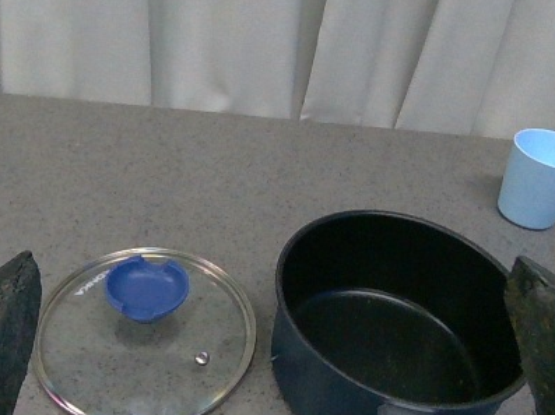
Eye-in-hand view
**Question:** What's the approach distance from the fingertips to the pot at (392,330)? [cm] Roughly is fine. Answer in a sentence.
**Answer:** Only counting the approach direction, the pot at (392,330) is forward of the fingertip plane by 23 cm.

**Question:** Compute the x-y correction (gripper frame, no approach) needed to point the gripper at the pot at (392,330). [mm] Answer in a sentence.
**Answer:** The in-plane displacement from the gripper axis to the pot at (392,330) amounts to 126 mm to the right and 257 mm down.

